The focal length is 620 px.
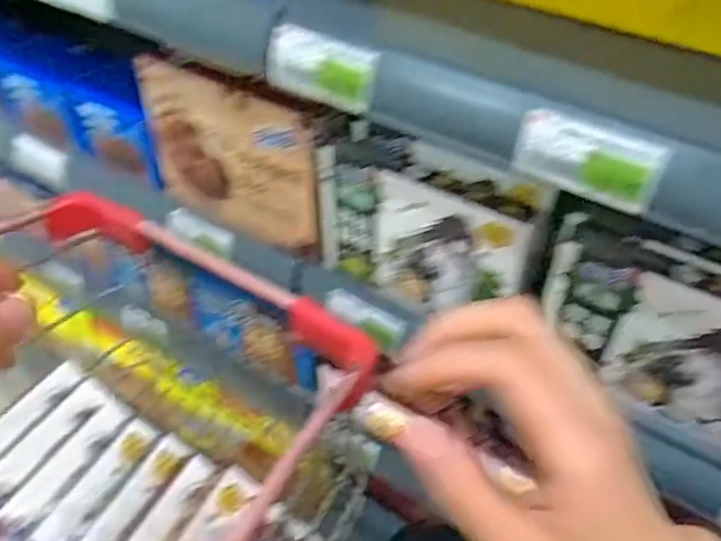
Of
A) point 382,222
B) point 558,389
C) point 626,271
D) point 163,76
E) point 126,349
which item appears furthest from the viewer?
point 126,349

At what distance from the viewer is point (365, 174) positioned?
50.9cm

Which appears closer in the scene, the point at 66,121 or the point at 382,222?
the point at 382,222

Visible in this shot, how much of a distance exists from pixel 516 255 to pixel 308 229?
0.662 feet

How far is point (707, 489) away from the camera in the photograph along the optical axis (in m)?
0.474

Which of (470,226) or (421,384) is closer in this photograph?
(421,384)

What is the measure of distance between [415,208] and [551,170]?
0.462 feet

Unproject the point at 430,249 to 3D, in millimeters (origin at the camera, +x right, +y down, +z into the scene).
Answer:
(58, -17, 507)

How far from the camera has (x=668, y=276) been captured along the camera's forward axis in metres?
0.405

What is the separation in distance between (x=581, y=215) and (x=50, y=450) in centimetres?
51.6

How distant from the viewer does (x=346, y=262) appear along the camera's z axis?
23.16 inches

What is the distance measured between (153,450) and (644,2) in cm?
55.2

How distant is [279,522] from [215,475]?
0.075m

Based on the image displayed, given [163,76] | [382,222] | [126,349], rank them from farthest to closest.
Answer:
[126,349], [163,76], [382,222]

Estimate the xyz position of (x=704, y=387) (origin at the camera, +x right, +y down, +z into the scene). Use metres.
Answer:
(0.254, 0.086, 0.438)

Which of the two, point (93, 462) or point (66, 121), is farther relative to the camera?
point (66, 121)

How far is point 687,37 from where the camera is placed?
1.387 ft

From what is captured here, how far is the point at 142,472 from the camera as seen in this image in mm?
572

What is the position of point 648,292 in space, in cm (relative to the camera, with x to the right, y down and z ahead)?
(20.2, 1.6, 41.8)

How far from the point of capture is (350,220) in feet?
1.768

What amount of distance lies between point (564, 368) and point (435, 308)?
33.1 centimetres

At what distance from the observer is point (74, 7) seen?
0.529m

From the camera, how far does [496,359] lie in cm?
21.4
